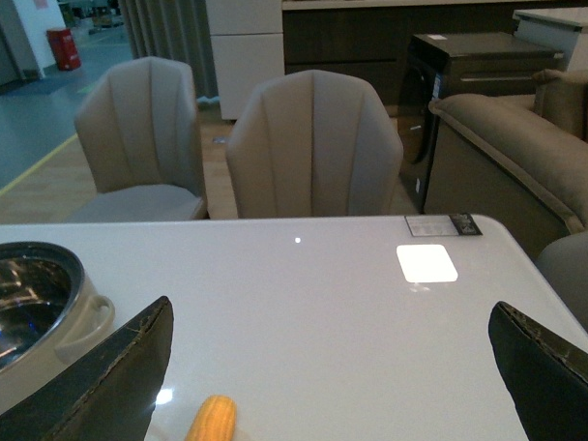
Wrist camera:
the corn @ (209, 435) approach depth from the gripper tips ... 14 centimeters
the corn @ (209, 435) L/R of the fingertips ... Left
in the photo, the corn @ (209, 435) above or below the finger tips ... Below
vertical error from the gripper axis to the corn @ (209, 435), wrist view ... Down: 29 centimeters
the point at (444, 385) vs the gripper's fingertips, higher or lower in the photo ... Lower
